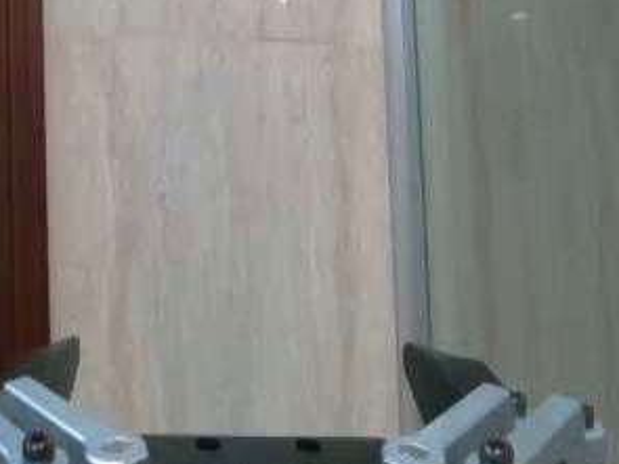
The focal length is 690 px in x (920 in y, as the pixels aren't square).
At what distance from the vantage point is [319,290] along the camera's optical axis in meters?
1.000

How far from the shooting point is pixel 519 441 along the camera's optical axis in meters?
0.152

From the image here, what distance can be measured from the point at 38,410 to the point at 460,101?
2.947ft

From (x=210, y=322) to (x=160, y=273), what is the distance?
0.086 m

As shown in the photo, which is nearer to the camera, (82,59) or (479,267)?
(82,59)

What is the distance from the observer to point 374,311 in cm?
104.2

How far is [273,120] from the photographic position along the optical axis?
0.964 meters

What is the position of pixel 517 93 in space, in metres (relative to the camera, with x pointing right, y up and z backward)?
(0.257, 0.134, -0.901)

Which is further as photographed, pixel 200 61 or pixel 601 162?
pixel 200 61

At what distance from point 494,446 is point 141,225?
774 millimetres

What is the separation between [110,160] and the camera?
85.6 centimetres

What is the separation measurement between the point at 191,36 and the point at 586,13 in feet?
1.567

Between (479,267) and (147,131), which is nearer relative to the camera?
(147,131)

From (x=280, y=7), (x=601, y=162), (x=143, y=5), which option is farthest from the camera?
(x=280, y=7)

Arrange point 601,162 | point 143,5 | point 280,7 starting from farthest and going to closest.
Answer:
point 280,7
point 143,5
point 601,162

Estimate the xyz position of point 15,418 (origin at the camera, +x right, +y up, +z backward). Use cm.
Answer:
(-6.7, -3.2, -15.2)

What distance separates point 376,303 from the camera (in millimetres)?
1043

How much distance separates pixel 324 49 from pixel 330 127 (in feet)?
0.281

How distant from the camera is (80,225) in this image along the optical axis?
0.839 m

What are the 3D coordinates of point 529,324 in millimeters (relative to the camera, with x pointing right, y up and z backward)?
(263, -81, -899)

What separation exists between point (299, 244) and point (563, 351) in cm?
34.3

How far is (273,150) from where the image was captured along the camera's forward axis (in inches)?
37.97

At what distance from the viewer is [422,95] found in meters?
1.029
